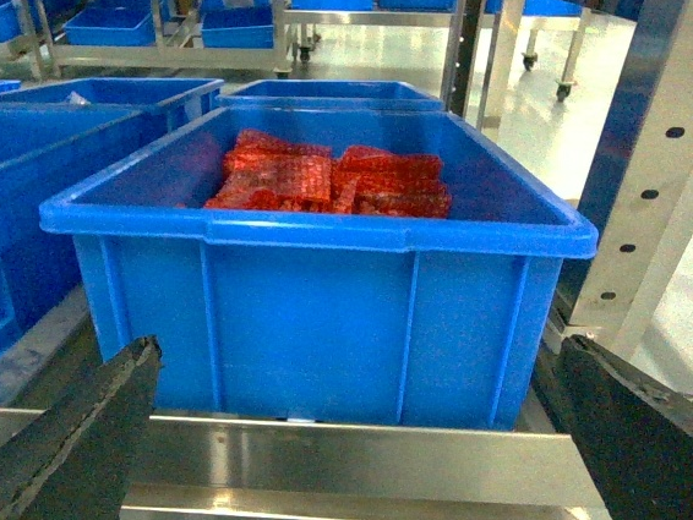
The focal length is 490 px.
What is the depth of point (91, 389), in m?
0.079
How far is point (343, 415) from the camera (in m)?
0.362
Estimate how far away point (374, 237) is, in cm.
29.0
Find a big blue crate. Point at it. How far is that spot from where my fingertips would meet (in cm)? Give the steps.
Where the fingertips would meet: pixel (354, 349), depth ≈ 10.1 cm
Big blue crate: pixel (285, 315), depth ≈ 32.8 cm
Ahead = object depth − fingertip depth = 32.8 − 10.1 = 22.7 cm
Right of the fingertips ≈ -2.5 cm
Down from the fingertips ≈ 2.8 cm
Distance = √(ahead² + right² + down²) = √(22.7² + (-2.5)² + 2.8²) = 23.0 cm
